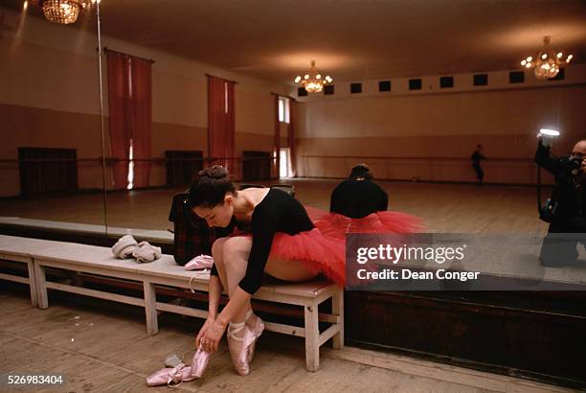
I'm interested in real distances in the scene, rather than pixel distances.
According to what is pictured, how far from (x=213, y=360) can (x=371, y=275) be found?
87 centimetres

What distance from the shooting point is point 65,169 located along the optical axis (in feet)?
26.5

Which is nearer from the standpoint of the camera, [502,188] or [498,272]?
[498,272]

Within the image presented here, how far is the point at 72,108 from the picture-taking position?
26.8 ft

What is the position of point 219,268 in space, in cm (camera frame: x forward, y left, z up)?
(202, 33, -33)

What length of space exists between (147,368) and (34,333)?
2.86 feet

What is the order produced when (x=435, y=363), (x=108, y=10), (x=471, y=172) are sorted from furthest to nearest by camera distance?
(x=471, y=172) → (x=108, y=10) → (x=435, y=363)

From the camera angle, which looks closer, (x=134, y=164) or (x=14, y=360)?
(x=14, y=360)

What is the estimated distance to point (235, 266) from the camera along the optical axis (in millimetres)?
1923

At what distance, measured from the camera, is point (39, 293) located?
9.30 feet

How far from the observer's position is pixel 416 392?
70.2 inches

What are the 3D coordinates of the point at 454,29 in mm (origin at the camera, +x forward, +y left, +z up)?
(8148, -2947, 3052)

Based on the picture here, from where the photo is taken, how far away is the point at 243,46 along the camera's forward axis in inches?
369

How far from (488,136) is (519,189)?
2524mm

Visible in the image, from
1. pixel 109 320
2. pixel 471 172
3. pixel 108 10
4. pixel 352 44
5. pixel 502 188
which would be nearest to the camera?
pixel 109 320

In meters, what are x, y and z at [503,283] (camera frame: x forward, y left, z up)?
(2.15, -1.01, -0.42)

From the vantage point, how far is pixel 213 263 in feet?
7.39

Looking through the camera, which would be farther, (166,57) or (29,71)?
(166,57)

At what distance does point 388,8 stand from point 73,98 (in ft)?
18.9

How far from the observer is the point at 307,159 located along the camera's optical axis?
15.8m

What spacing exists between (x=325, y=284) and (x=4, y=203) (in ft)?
20.7

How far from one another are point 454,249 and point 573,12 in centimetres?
634

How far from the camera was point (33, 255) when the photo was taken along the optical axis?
9.19 feet
